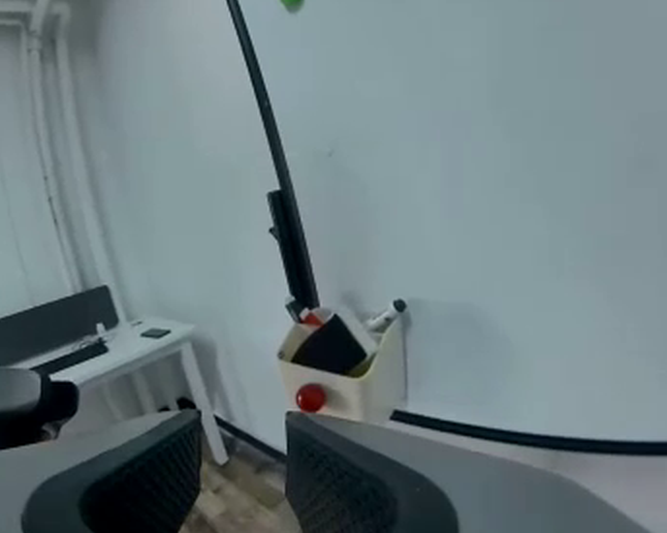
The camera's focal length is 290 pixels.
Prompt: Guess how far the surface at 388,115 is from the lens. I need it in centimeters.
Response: 27.9 centimeters

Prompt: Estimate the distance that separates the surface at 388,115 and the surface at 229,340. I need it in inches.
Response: 44.4 inches

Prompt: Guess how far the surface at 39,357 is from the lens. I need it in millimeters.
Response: 898 millimeters

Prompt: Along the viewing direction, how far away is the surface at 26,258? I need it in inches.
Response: 37.5 inches

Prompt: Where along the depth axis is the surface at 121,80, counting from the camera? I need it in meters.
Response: 1.136 meters

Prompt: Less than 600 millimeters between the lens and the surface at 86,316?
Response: No

